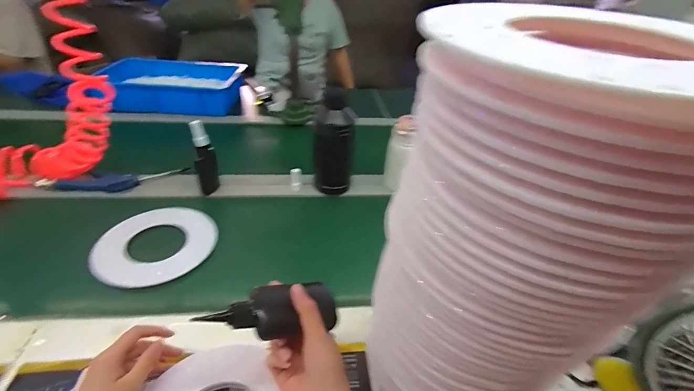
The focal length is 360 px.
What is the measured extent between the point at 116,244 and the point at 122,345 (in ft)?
0.93

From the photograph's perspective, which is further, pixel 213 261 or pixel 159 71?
pixel 159 71

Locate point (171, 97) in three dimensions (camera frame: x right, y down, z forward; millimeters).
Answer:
(-549, -306, 1111)

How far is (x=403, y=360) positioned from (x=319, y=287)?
0.13m

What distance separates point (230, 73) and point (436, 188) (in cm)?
112.3

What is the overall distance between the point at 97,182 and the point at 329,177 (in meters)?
0.50

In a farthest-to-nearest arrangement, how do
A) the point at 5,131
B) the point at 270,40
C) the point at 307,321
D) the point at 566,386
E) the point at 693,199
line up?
1. the point at 270,40
2. the point at 5,131
3. the point at 566,386
4. the point at 307,321
5. the point at 693,199

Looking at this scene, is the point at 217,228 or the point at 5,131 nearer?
the point at 217,228

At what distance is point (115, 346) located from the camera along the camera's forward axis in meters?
0.39

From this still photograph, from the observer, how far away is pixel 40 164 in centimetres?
75.7

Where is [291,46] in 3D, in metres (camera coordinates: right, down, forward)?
(-0.156, -0.416, 0.994)

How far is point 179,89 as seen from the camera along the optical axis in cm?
111.1

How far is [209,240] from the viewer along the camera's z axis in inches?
25.12

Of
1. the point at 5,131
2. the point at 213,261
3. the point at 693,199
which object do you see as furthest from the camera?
the point at 5,131

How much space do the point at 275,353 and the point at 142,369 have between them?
16.2 cm

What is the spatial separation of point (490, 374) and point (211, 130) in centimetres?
94.2

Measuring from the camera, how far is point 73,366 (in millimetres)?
455

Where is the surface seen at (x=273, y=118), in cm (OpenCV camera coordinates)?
(-23.2, -24.3, 112.4)

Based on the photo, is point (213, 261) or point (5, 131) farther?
point (5, 131)

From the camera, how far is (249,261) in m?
0.65

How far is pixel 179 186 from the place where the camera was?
815mm

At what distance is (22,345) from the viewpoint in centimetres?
46.9

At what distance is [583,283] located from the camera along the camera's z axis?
0.23 meters
